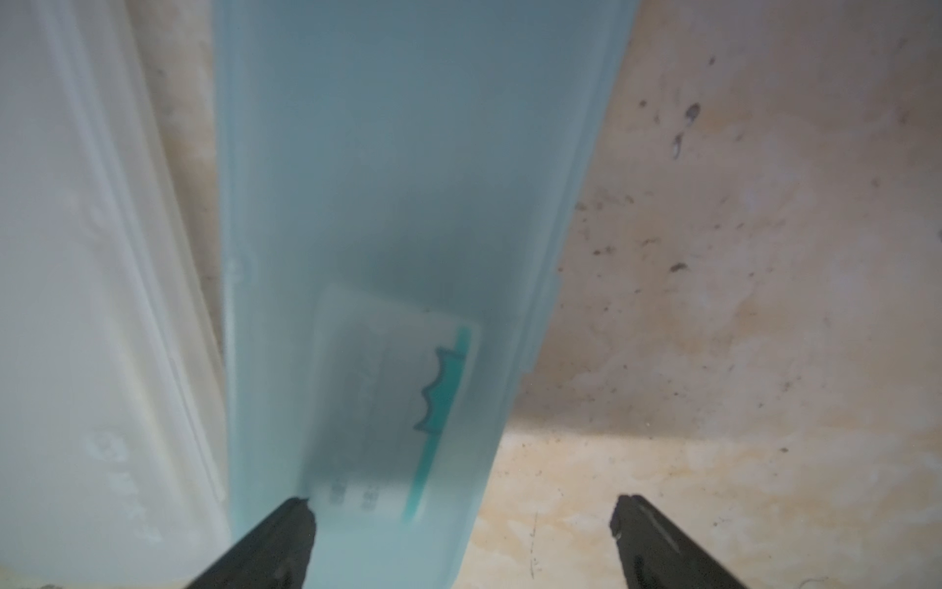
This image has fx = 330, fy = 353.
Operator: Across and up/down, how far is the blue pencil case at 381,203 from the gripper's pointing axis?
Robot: Left 0.022 m, up 0.073 m
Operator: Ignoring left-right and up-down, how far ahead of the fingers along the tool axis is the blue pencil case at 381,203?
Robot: Approximately 0.023 m
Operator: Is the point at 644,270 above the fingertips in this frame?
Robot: Yes
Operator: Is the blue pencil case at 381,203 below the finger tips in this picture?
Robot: No
